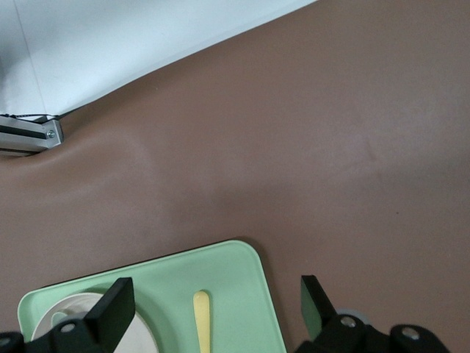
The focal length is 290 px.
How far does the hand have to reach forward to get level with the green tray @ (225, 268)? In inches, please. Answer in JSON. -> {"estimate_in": 8.1}
